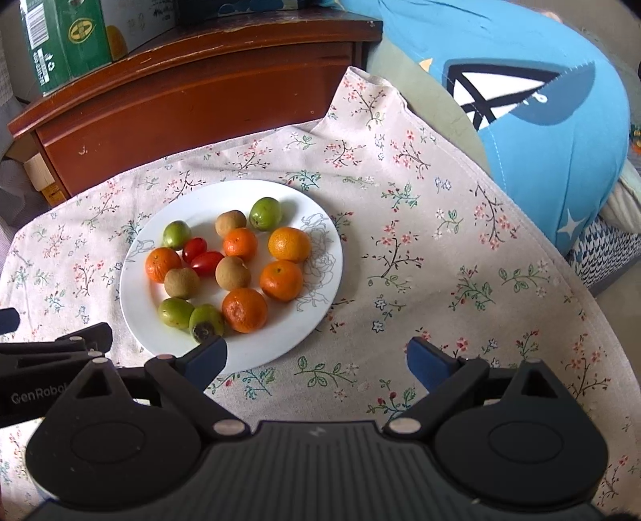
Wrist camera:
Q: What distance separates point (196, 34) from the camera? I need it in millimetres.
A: ~234 millimetres
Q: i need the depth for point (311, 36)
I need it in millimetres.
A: ~261 millimetres
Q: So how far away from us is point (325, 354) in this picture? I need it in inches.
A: ~8.4 inches
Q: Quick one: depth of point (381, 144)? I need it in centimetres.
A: ~32.6 centimetres
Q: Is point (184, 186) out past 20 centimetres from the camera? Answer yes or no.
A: yes
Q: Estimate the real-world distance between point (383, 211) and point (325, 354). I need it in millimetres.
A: ~162 millimetres
